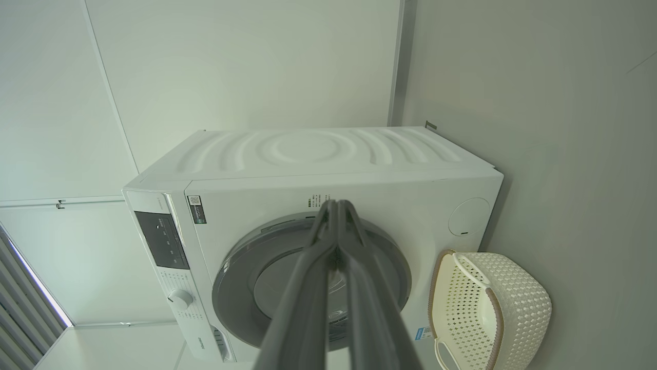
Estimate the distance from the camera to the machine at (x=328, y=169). Around 57.9 cm.
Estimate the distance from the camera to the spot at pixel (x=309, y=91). Around 105.9 cm.
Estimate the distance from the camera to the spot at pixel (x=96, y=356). Around 128.5 cm.
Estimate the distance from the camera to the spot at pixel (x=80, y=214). Around 121.0 cm.
